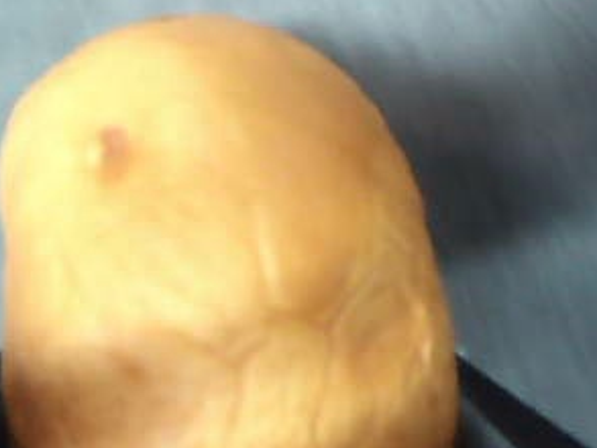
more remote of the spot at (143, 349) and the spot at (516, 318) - The spot at (516, 318)
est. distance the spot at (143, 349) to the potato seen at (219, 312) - 0.8 cm
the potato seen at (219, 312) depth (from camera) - 8.4 cm
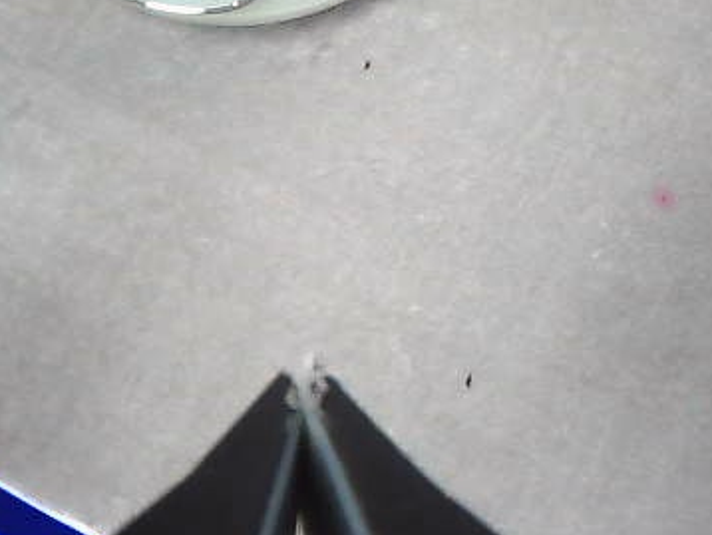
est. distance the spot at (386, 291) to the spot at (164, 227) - 11.1 cm
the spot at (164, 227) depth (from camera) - 42.6 cm
